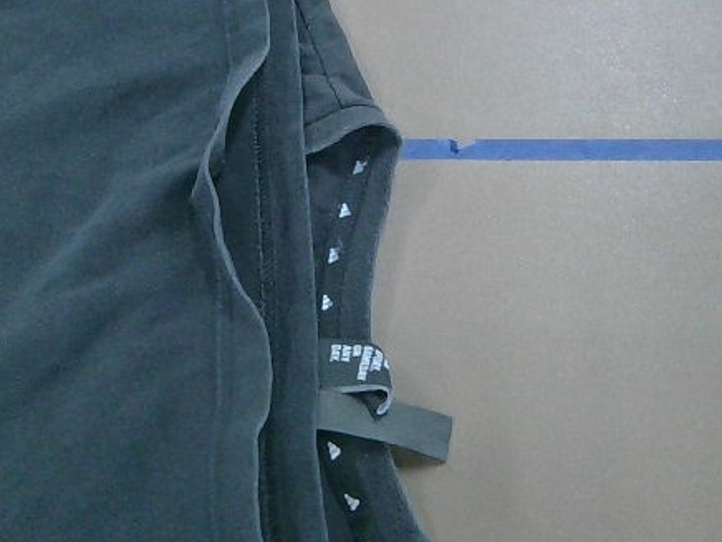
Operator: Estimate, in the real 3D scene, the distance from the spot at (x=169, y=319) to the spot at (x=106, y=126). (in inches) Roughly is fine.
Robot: 4
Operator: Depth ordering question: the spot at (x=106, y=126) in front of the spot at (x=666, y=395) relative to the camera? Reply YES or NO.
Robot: NO
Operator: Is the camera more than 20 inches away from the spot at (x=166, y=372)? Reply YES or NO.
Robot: NO
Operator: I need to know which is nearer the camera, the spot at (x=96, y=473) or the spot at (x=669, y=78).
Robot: spot at (x=96, y=473)
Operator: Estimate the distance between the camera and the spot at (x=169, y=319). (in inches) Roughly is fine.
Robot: 12
